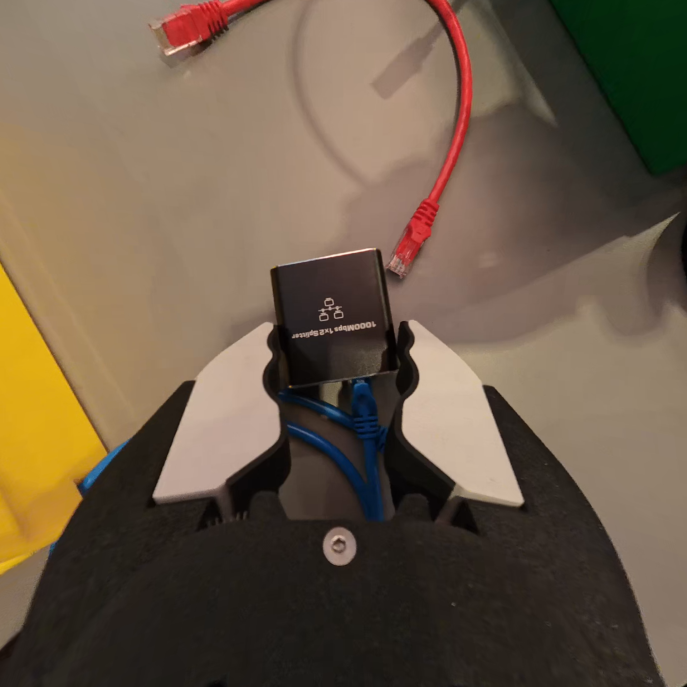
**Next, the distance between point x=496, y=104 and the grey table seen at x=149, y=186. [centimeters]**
19.5

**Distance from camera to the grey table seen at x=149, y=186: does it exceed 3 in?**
yes

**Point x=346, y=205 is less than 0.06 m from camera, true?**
no

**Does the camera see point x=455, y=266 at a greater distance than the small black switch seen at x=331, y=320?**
yes

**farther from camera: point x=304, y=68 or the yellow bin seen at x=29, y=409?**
point x=304, y=68

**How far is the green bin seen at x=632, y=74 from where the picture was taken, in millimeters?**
140

